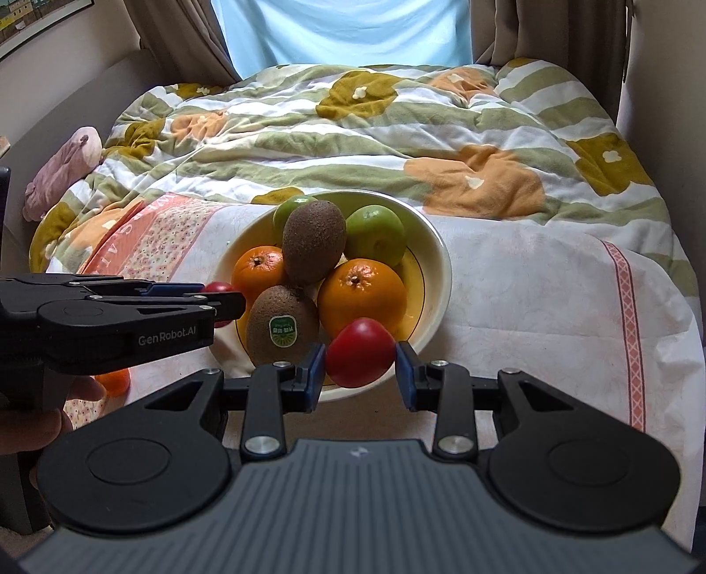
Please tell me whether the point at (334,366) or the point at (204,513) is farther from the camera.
The point at (334,366)
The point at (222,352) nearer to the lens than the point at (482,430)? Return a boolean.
False
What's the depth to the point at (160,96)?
109.2 cm
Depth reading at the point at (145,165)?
91.3 cm
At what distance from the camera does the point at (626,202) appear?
47.3 cm
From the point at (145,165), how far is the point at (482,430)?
118.1 cm
